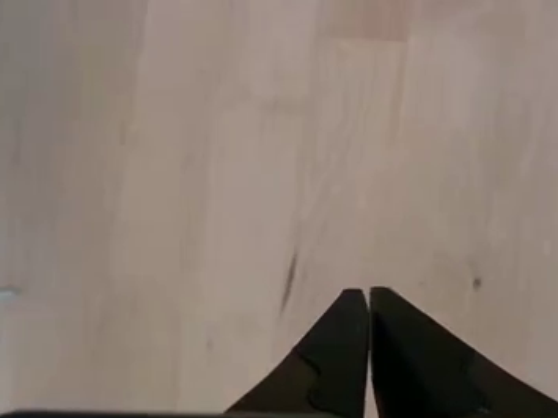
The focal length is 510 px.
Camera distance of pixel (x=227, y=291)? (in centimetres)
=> 26 cm
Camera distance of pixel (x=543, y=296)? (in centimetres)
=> 23 cm
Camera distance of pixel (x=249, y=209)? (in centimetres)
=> 26 cm
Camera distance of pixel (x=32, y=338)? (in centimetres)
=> 27 cm
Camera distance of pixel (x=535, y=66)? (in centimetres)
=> 24 cm
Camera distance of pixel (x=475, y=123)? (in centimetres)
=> 24 cm
